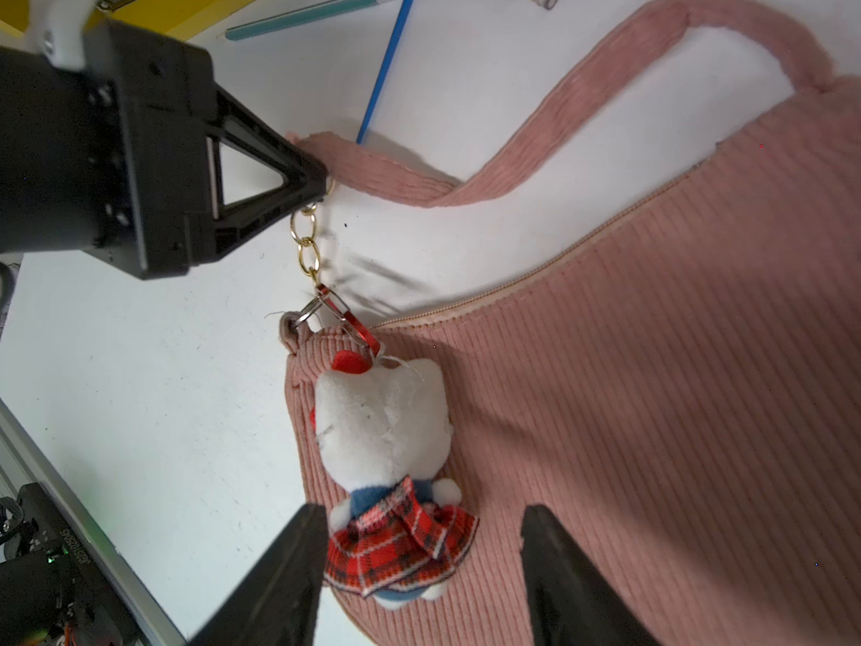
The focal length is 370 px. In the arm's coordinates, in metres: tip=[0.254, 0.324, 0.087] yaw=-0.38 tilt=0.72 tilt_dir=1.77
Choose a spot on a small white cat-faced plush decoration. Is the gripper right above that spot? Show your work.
Small white cat-faced plush decoration: pixel (403, 532)
Where the gripper would land: (490, 460)
Gap right in the image ≈ -0.021 m
Gap up in the image ≈ -0.016 m
Image right, in the arm's axes = (cos(yaw), sin(yaw)) = (cos(-0.38), sin(-0.38)) = (0.929, -0.371)
Image up, in the arm's axes = (-sin(yaw), cos(yaw)) = (0.371, 0.929)
Move = gap right · image right + gap up · image up = -0.021 · (0.929, -0.371) + (-0.016) · (0.371, 0.929) = (-0.025, -0.007) m
New position = tip + move = (0.254, 0.324) + (-0.025, -0.007) = (0.229, 0.317) m
Distance to move = √((-0.025)² + (-0.007)²) = 0.026 m
Lined up (within 0.02 m)? 0.026 ≥ 0.02, so no
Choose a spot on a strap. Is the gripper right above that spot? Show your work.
Strap: pixel (635, 44)
Where the gripper would land: (490, 460)
Gap right in the image ≈ 0.063 m
Gap up in the image ≈ 0.162 m
Image right, in the arm's axes = (cos(yaw), sin(yaw)) = (cos(-0.38), sin(-0.38)) = (0.929, -0.371)
Image up, in the arm's axes = (-sin(yaw), cos(yaw)) = (0.371, 0.929)
Move = gap right · image right + gap up · image up = 0.063 · (0.929, -0.371) + 0.162 · (0.371, 0.929) = (0.119, 0.127) m
New position = tip + move = (0.254, 0.324) + (0.119, 0.127) = (0.373, 0.451) m
Distance to move = √(0.119² + 0.127²) = 0.174 m
Lined up (within 0.02 m)? 0.174 ≥ 0.02, so no
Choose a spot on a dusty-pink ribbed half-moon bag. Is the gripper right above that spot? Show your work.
Dusty-pink ribbed half-moon bag: pixel (694, 389)
Where the gripper would land: (490, 460)
Gap right in the image ≈ 0.072 m
Gap up in the image ≈ 0.030 m
Image right, in the arm's axes = (cos(yaw), sin(yaw)) = (cos(-0.38), sin(-0.38)) = (0.929, -0.371)
Image up, in the arm's axes = (-sin(yaw), cos(yaw)) = (0.371, 0.929)
Move = gap right · image right + gap up · image up = 0.072 · (0.929, -0.371) + 0.030 · (0.371, 0.929) = (0.078, 0.001) m
New position = tip + move = (0.254, 0.324) + (0.078, 0.001) = (0.332, 0.325) m
Distance to move = √(0.078² + 0.001²) = 0.078 m
Lined up (within 0.02 m)? 0.078 ≥ 0.02, so no
